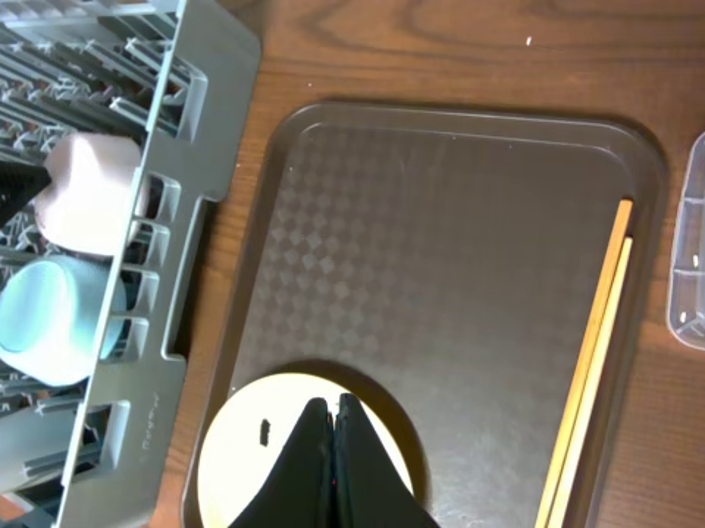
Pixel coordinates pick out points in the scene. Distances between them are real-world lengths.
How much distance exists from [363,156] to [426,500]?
0.270 m

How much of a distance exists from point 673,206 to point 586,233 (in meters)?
0.052

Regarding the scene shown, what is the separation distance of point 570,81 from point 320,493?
36.4 cm

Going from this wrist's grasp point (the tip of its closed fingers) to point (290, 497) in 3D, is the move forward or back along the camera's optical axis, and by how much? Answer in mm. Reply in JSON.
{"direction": "back", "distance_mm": 37}

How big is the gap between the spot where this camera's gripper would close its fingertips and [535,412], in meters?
0.276

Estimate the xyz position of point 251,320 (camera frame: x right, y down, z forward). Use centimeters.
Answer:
(-9.0, 5.0, 42.0)

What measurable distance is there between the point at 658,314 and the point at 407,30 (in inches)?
11.27

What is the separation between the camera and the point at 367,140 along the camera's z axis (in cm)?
40.0

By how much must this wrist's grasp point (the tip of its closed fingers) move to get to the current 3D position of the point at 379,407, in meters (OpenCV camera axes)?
(0.026, 0.076, 0.274)

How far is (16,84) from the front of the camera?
57.2cm

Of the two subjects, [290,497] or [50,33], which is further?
[50,33]

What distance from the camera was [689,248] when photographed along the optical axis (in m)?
0.306

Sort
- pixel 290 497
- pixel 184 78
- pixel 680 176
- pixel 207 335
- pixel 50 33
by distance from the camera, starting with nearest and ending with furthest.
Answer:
1. pixel 290 497
2. pixel 680 176
3. pixel 184 78
4. pixel 207 335
5. pixel 50 33

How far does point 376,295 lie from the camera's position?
1.249ft

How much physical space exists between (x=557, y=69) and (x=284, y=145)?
0.737 feet

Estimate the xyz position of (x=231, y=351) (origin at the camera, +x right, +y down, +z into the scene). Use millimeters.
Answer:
(-109, 78, 422)

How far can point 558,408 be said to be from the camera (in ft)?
1.065

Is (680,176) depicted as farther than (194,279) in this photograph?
No

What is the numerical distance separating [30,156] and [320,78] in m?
0.368

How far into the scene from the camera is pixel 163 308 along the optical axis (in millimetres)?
403

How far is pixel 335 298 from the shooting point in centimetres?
39.3

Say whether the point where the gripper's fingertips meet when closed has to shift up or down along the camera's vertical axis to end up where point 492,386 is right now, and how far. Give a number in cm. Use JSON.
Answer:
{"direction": "down", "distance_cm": 5.2}

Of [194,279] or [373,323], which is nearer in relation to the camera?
[373,323]

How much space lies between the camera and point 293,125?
42.1cm

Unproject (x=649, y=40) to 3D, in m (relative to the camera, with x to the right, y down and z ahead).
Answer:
(0.201, -0.152, 0.332)

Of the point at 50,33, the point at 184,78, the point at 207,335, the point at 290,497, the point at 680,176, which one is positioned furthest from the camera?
the point at 50,33

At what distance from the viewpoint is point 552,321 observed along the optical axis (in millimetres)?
333
